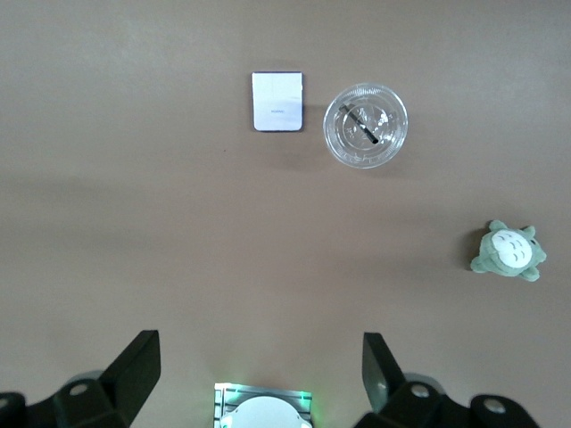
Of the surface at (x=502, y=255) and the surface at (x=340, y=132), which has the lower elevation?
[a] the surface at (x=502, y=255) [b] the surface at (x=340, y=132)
a
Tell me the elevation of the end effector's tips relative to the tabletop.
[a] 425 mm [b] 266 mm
a
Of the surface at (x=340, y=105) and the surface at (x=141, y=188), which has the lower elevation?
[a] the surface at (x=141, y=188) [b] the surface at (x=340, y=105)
a
